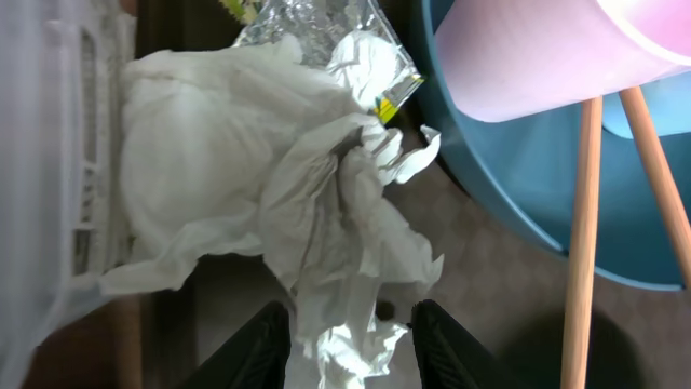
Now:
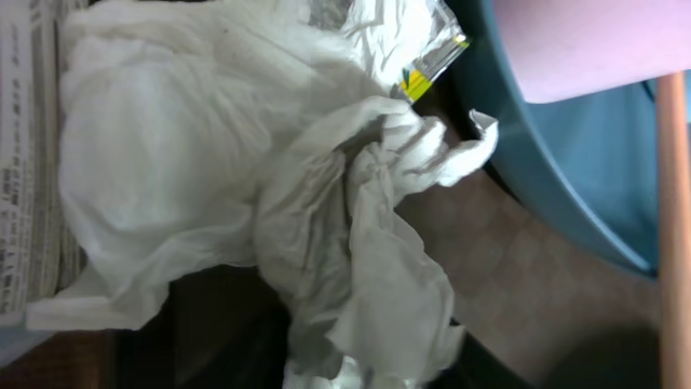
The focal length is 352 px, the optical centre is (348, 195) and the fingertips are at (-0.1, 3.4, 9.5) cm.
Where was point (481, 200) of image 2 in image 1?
[446, 202]
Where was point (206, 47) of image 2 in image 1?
[224, 83]
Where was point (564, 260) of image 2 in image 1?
[517, 253]
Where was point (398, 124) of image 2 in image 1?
[372, 133]
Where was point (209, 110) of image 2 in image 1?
[226, 130]
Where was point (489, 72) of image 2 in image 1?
[438, 100]
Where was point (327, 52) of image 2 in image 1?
[316, 85]
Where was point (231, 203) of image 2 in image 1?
[240, 200]
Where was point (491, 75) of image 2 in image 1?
[439, 101]
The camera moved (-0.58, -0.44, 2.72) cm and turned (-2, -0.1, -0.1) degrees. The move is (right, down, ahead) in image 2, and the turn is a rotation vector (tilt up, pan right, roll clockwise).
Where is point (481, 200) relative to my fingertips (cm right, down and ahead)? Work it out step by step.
Same point in image 1: (446, 202)
Lens distortion: small
Without the rotation = (446, 202) rotated by (2, 0.1, 0.1) degrees = (447, 190)
Shift in x = 447 - 481 = -34 px
Pixels from centre = 447 - 348 = 99 px
Depth = (focal length · move right - pixels from centre · move ahead) / shift = (352 · (-0.58) - 99 · 2.72) / (-34) = (-204.16 - 269.28) / (-34) = -473.44 / (-34) = 13.9 cm
Right of the camera = (x - centre x) · depth / focal length = (481 - 348) · 13.9 / 352 = 5.3 cm
Down from the camera = (y - centre y) · depth / focal length = (200 - 195) · 13.9 / 352 = 0.2 cm
Offset = (right, down, depth) - fingertips = (5.3, 0.2, 13.9) - (-0.1, 3.4, 9.5) = (5.4, -3.2, 4.4) cm
Would the fingertips close on that exact spot? no
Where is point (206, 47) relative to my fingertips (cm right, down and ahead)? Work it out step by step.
Same point in image 1: (224, 83)
Lens distortion: small
Without the rotation = (224, 83) rotated by (2, 0.1, 0.1) degrees = (223, 69)
Shift in y = 69 - 47 = 22 px
Pixels from centre = 69 - 195 = -126 px
Depth = (focal length · move down - pixels from centre · move ahead) / shift = (352 · (-0.44) - (-126) · 2.72) / 22 = (-154.88 - (-342.72)) / 22 = 187.84 / 22 = 8.5 cm
Right of the camera = (x - centre x) · depth / focal length = (206 - 348) · 8.5 / 352 = -3.4 cm
Down from the camera = (y - centre y) · depth / focal length = (47 - 195) · 8.5 / 352 = -3.6 cm
Offset = (right, down, depth) - fingertips = (-3.4, -3.6, 8.5) - (-0.1, 3.4, 9.5) = (-3.3, -7.0, -1.0) cm
Would the fingertips close on that exact spot? no
